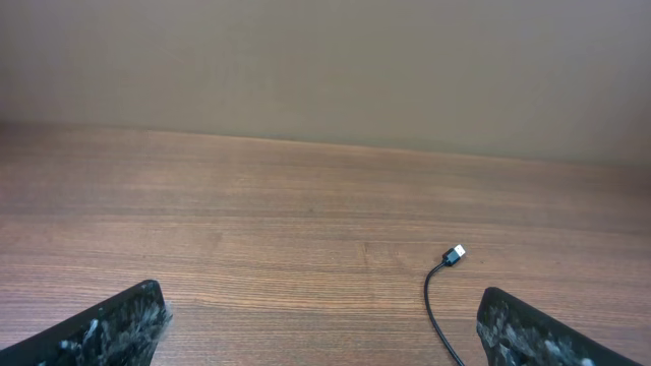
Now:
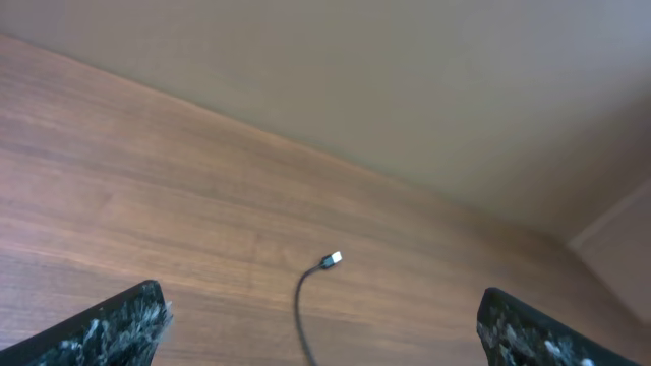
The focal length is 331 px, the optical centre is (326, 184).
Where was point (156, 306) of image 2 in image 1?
on the gripper
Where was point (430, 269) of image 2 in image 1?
[581, 244]
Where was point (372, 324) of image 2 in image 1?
hidden
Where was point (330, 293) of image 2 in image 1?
[463, 291]
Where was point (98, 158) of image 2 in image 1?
[204, 205]
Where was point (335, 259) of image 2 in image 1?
[459, 253]
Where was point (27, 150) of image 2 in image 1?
[149, 212]
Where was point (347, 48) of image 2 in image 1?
[405, 34]
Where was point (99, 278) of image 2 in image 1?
[225, 312]
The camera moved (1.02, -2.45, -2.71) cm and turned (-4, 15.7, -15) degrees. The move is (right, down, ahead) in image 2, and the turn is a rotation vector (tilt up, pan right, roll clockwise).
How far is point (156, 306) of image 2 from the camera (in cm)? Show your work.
Same point in image 1: it moves with the camera, so can't triangulate
Depth by eye ≈ 9.1 cm
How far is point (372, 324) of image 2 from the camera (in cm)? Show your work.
Same point in image 1: hidden, so can't triangulate
Depth by eye ≈ 38.3 cm
